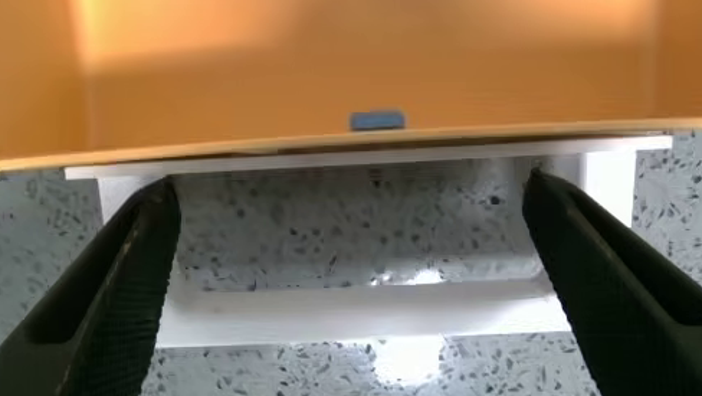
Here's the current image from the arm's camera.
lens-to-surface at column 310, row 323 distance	14.7 centimeters
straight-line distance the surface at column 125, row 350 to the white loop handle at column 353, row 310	7.8 centimeters
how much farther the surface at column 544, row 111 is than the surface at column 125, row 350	7.5 centimeters
